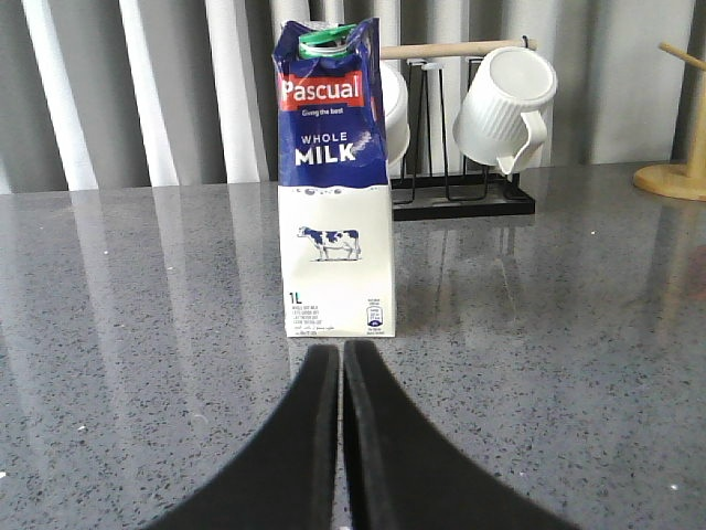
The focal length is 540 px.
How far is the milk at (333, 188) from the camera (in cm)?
33.3
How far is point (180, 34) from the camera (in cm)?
70.6
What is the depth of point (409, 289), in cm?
42.7
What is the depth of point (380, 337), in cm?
36.3
